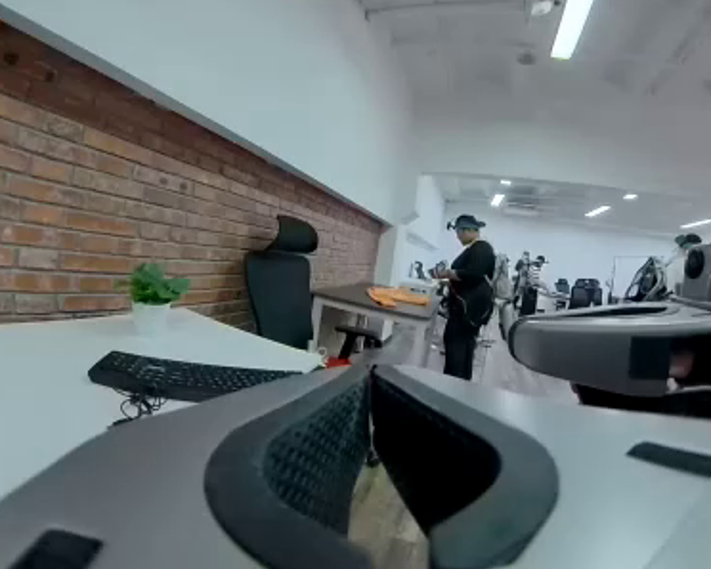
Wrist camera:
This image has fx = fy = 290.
- depth of point <616, 151>: 2.3 m
- range to point <467, 86>: 2.6 m
- line length point <467, 86> to the keyboard at <192, 377>: 3.6 m
